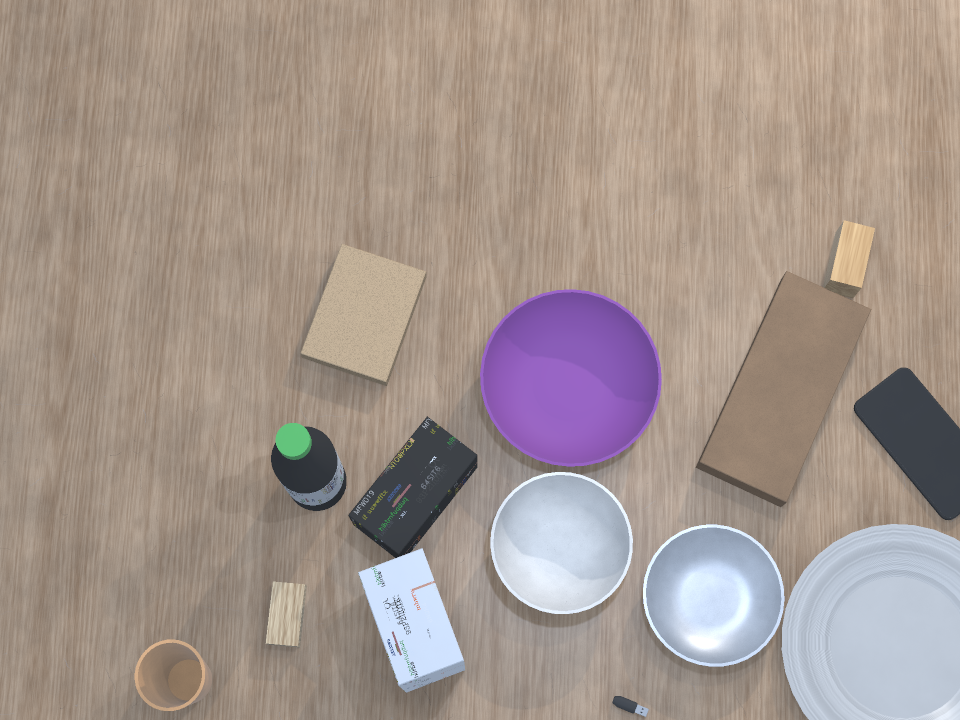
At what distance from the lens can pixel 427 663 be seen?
1.49 metres

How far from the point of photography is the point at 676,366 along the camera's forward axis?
1.73 metres

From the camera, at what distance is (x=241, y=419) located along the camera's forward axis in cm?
171.4

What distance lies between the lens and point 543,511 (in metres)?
1.69

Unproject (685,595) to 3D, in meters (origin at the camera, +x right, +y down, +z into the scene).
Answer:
(0.204, 0.233, 1.670)

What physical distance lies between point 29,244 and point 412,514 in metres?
0.51

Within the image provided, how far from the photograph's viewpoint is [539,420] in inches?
67.31

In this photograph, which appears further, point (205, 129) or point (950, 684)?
point (205, 129)

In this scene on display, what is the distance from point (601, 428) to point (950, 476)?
1.159 feet

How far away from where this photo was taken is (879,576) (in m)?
1.67

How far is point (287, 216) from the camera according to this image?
1.76 m

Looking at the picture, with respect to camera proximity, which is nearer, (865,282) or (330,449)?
(330,449)

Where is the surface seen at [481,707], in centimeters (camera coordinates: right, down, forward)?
(0.1, 34.0, 164.9)

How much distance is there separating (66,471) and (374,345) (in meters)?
0.34

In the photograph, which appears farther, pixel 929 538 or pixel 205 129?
pixel 205 129

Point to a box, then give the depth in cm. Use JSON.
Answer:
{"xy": [363, 314], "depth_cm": 171.8}

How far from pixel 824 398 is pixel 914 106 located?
1.138 feet

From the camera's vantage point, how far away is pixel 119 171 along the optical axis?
1775 mm
